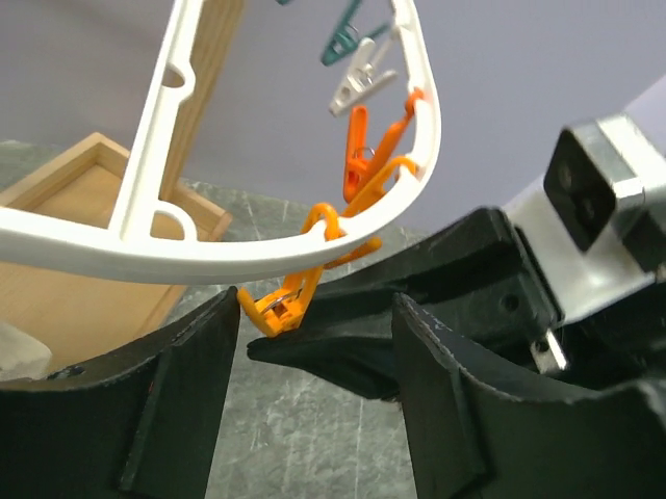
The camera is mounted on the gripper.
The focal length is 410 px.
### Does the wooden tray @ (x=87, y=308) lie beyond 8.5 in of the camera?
yes

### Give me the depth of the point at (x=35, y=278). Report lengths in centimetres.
48.5 cm

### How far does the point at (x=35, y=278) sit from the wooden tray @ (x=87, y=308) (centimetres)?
6.9 cm

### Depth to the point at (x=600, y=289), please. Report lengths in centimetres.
16.4 cm

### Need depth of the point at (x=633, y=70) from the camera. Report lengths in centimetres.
74.2 cm

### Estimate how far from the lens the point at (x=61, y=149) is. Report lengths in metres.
0.611 m

